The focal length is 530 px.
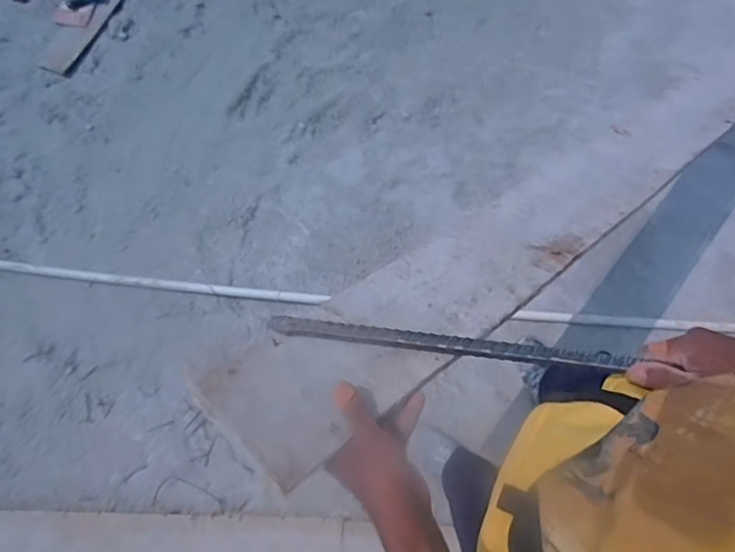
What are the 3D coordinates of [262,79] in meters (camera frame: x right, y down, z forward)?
(-0.348, -0.650, 1.771)

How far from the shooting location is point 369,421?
486 mm

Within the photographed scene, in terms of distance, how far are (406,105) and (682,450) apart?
1539 millimetres

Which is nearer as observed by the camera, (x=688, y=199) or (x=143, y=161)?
(x=688, y=199)

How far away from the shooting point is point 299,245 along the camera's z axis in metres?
1.646

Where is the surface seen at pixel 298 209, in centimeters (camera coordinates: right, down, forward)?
(-21.7, -20.9, 167.6)

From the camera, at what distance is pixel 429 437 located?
54.62 inches

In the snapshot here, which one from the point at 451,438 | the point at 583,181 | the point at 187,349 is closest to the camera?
the point at 583,181

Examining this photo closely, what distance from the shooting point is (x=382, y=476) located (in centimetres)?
45.9

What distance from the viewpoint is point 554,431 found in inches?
20.49

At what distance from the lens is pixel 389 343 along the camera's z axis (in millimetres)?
582

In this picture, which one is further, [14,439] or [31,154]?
[31,154]

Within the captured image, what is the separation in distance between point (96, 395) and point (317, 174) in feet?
2.945

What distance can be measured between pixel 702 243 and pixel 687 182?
18.4 centimetres

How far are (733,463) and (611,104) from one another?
5.542 feet

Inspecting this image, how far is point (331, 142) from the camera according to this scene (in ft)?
5.604

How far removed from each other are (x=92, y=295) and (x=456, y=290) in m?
1.282

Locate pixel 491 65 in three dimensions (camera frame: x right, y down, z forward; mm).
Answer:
(417, -704, 1792)

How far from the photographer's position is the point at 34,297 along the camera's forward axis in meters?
1.576

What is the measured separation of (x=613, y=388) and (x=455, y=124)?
131.0 cm

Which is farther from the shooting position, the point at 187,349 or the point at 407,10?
the point at 407,10

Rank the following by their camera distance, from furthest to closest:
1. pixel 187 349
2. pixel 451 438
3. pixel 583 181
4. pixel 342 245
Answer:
1. pixel 342 245
2. pixel 187 349
3. pixel 451 438
4. pixel 583 181

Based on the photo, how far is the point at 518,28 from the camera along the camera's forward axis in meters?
1.862
